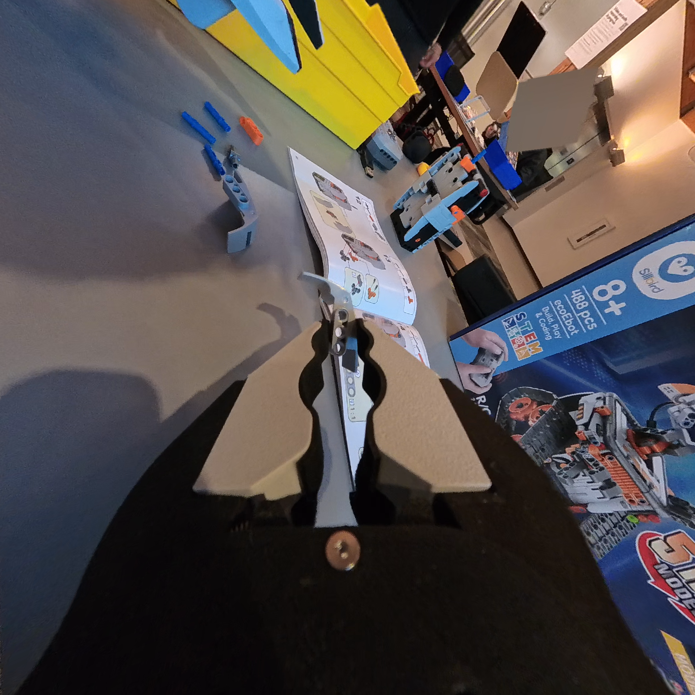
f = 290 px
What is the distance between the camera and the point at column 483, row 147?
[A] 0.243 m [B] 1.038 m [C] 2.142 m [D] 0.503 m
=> C
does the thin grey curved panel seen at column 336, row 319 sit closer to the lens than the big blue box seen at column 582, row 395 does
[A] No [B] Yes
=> B
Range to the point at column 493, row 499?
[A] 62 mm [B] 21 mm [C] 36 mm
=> A
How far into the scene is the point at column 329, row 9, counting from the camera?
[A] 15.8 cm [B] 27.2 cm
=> B
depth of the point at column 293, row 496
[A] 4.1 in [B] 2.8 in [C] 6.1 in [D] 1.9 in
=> B
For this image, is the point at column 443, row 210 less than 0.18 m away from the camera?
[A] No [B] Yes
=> A
